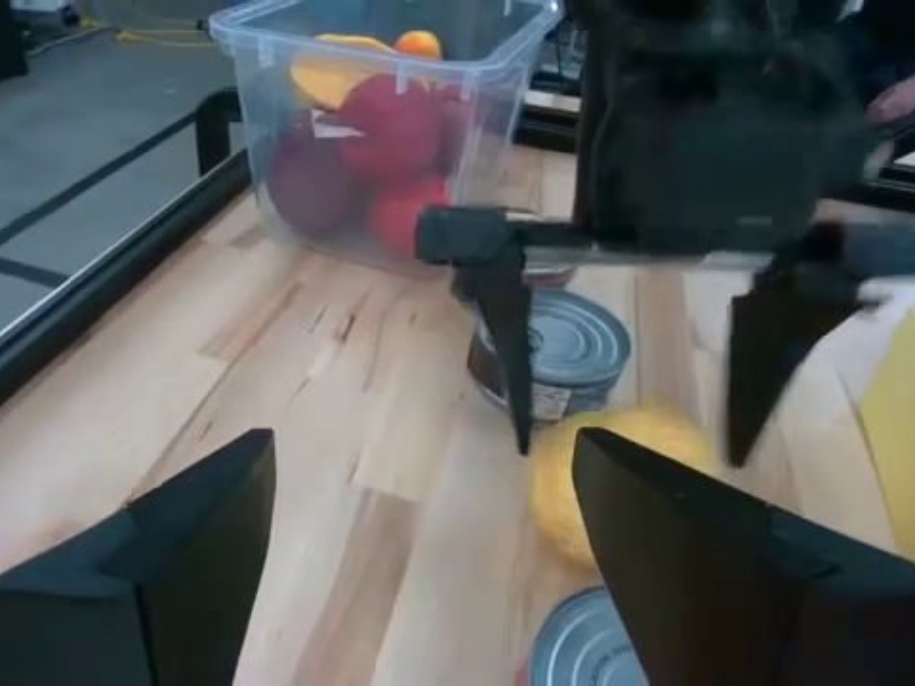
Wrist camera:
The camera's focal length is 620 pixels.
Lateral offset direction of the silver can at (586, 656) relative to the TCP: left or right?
right
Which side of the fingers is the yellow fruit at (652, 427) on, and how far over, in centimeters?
10.1 cm to the right
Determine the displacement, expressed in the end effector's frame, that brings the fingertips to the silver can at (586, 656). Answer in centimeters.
6.0 cm to the right, 11.3 cm down, 6.3 cm forward
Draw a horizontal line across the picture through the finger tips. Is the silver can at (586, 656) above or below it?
below
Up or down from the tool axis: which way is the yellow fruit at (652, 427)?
down
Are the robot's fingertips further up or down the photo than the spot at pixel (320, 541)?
up
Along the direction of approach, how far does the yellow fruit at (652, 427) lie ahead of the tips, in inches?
5.1 in
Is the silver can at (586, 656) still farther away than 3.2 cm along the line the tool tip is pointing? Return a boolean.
true
